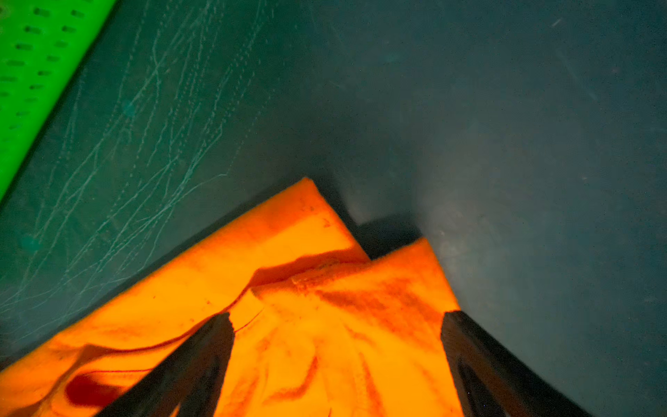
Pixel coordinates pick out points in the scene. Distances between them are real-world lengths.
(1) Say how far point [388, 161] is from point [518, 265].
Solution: I get 8.7 centimeters.
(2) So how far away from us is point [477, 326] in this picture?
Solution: About 8.1 centimeters from the camera.
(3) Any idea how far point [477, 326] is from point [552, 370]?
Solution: About 10.6 centimeters.
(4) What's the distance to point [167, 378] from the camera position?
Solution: Roughly 6.9 centimeters.
